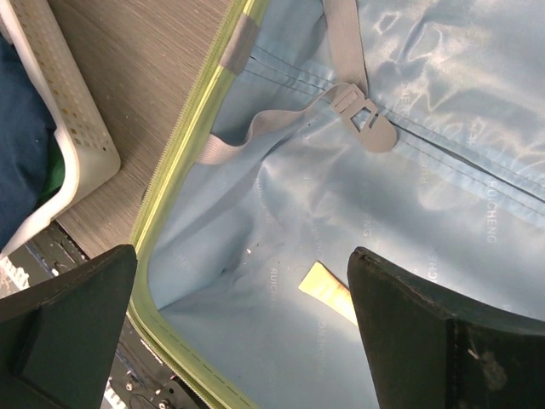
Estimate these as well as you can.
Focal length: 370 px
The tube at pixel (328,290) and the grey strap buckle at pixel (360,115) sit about 148 mm from each other.
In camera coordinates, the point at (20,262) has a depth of 477 mm.
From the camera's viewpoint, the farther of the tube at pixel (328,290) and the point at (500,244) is the tube at pixel (328,290).
